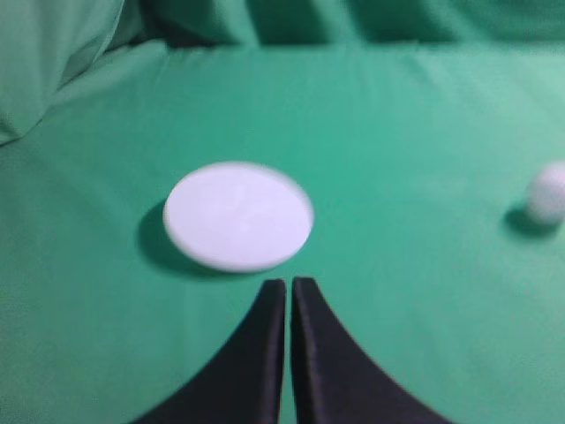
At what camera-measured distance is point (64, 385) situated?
0.24m

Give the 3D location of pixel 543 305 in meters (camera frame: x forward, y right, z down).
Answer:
(0.286, 0.170, 0.071)

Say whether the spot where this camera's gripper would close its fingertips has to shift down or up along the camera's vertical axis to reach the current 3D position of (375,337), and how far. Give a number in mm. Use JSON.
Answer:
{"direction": "down", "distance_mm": 54}

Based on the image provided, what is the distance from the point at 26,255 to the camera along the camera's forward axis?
313 mm

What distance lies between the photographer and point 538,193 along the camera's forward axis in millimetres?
349

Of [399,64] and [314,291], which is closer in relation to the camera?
[314,291]

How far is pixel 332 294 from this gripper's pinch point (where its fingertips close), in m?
0.18

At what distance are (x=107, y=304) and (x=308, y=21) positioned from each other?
0.54m

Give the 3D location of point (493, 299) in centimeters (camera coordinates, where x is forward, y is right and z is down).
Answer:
(28.9, 14.0, 6.8)

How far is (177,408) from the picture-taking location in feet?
0.20

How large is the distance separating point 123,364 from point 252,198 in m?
0.16

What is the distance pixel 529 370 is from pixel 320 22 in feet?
1.87

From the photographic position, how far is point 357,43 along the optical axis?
691 mm

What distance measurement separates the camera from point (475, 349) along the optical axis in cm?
26.0

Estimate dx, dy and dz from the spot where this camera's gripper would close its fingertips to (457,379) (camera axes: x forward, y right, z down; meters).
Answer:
(0.125, 0.096, 0.070)

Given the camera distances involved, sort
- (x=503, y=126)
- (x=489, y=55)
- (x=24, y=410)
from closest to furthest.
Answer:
(x=24, y=410) → (x=503, y=126) → (x=489, y=55)

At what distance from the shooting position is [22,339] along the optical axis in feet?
0.85

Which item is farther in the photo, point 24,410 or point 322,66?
point 322,66

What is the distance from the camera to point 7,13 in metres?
0.41

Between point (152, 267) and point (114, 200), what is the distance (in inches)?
3.52

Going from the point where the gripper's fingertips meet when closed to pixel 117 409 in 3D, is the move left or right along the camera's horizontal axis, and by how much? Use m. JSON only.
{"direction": "left", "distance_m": 0.088}

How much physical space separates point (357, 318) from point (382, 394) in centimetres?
21.5

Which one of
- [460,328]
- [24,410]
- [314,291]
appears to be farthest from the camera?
[460,328]

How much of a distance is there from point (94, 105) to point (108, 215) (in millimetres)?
211

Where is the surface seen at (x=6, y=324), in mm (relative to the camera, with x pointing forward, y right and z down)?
(267, -168, 78)

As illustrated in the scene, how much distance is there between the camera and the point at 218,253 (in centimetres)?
31.1

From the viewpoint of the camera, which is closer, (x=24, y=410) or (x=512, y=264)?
(x=24, y=410)
